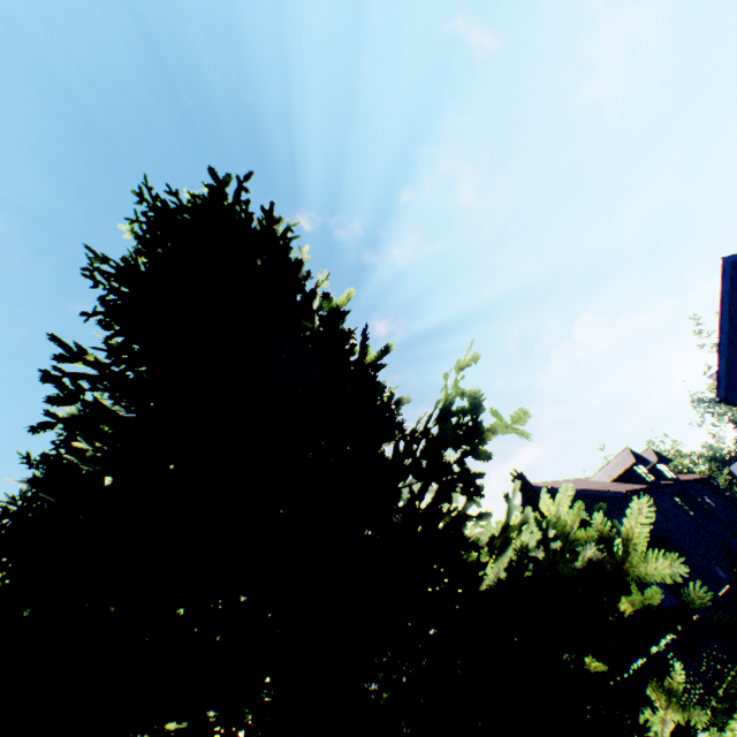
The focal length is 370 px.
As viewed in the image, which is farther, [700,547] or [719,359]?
[700,547]

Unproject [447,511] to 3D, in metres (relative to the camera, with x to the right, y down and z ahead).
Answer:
(0.69, 1.26, 3.24)

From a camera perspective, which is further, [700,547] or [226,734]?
[700,547]

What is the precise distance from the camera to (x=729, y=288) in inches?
707

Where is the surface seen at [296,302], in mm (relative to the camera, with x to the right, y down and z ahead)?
(-1188, -1093, 6082)

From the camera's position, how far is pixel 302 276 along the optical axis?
5977 millimetres

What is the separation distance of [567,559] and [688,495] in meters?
37.7

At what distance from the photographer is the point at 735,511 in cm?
3147

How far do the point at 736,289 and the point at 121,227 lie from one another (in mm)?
25282

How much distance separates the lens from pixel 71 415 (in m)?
10.4

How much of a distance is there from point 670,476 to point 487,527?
38702 millimetres

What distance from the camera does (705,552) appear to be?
22.8m

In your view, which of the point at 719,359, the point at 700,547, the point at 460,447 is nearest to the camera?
the point at 460,447

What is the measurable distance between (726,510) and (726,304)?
23149 mm

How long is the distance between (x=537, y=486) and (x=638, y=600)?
1115 inches

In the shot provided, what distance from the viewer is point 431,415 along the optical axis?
2838 millimetres

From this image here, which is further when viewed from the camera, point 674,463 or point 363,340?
point 674,463

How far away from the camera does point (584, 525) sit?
3.04 m

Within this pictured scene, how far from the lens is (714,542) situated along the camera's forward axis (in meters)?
24.5

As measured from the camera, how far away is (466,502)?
3.25m

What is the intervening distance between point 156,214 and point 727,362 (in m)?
24.3

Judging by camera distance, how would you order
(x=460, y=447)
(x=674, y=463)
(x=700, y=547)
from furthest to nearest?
(x=674, y=463), (x=700, y=547), (x=460, y=447)

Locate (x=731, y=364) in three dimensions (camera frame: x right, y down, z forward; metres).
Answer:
(17.61, -0.20, 17.86)
